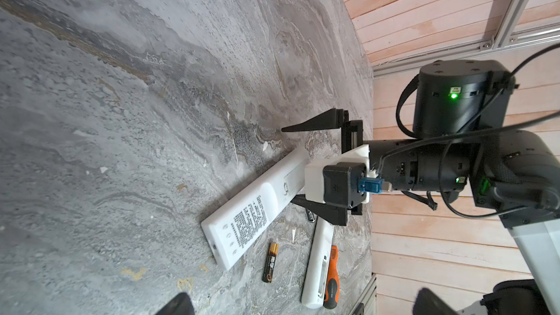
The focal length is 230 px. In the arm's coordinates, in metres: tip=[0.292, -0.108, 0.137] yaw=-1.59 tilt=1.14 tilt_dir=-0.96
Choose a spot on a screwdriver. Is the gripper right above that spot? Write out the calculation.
Screwdriver: pixel (333, 288)
Spot straight below the gripper: (141, 264)
Error right in the picture ≈ 0.305 m
Error up in the picture ≈ -0.107 m
Picture right, in the arm's axes = (cos(yaw), sin(yaw)) = (cos(-1.59), sin(-1.59)) = (-0.019, -1.000)
Picture up, in the arm's axes = (-sin(yaw), cos(yaw)) = (1.000, -0.019)
Move = error right × picture right + error up × picture up = 0.305 × (-0.019, -1.000) + (-0.107) × (1.000, -0.019) = (-0.113, -0.303) m
Goal = tip + move = (0.292, -0.108) + (-0.113, -0.303) = (0.179, -0.411) m
Distance to move = √((-0.113)² + (-0.303)²) = 0.323 m
Lined up (within 0.02 m)? 0.323 ≥ 0.02, so no
